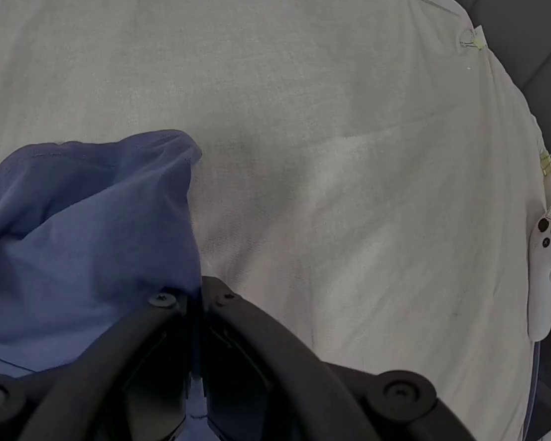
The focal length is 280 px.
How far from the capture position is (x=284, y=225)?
6.83 inches

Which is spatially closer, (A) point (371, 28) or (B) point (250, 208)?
(B) point (250, 208)

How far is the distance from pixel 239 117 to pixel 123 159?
86 millimetres

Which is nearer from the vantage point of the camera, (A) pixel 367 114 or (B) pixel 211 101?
(B) pixel 211 101

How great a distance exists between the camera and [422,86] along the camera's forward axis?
0.244 m

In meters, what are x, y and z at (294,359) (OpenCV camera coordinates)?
(0.006, 0.035, 0.068)

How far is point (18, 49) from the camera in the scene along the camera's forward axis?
155 mm

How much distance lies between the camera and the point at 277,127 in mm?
192

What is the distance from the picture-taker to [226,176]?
6.80 inches

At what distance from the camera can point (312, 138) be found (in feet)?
0.641

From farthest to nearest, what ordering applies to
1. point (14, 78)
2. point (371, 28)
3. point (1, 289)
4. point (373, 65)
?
point (371, 28), point (373, 65), point (14, 78), point (1, 289)

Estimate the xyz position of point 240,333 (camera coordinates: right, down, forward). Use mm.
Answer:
(-8, 32, 76)

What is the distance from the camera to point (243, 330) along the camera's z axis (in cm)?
7.7

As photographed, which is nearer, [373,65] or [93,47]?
[93,47]

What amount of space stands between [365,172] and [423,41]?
226mm

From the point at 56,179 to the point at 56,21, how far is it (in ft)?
0.699

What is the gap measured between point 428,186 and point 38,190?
10.55 inches

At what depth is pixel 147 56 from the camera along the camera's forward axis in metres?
0.185

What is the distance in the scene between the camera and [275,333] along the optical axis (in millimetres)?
77

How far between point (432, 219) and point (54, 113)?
0.296m

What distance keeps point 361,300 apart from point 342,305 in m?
0.014

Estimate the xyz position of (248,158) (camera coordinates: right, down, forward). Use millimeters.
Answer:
(-17, -40, 180)

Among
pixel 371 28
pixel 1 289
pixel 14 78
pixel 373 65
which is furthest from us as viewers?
pixel 371 28
